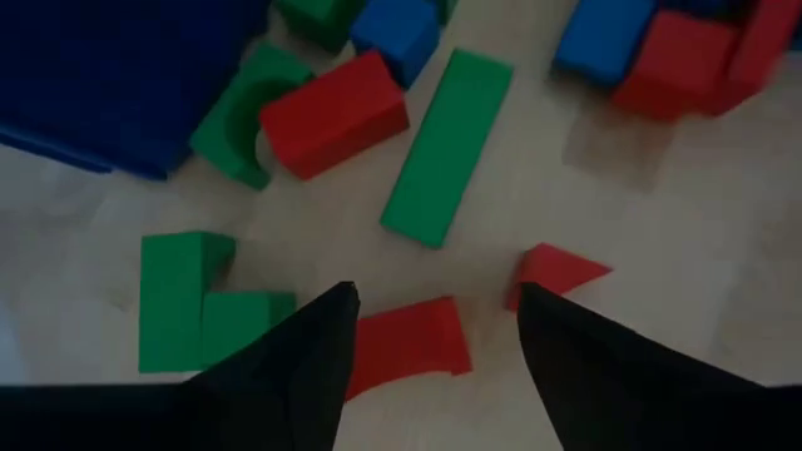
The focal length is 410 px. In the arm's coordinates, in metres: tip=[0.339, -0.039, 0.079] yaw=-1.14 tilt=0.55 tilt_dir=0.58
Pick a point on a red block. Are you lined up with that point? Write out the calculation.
Red block: pixel (407, 345)
Spot straight below the gripper: (442, 303)
Gap right in the image ≈ -0.014 m
Gap up in the image ≈ -0.017 m
Image right, in the arm's axes = (cos(yaw), sin(yaw)) = (cos(-1.14), sin(-1.14)) = (0.418, -0.909)
Image up, in the arm's axes = (-sin(yaw), cos(yaw)) = (0.909, 0.418)
Move = gap right · image right + gap up · image up = -0.014 · (0.418, -0.909) + (-0.017) · (0.909, 0.418) = (-0.021, 0.006) m
Goal = tip + move = (0.339, -0.039) + (-0.021, 0.006) = (0.318, -0.033) m
Length of the move = √((-0.021)² + 0.006²) = 0.022 m
Lined up (within 0.02 m)? 0.022 ≥ 0.02, so no
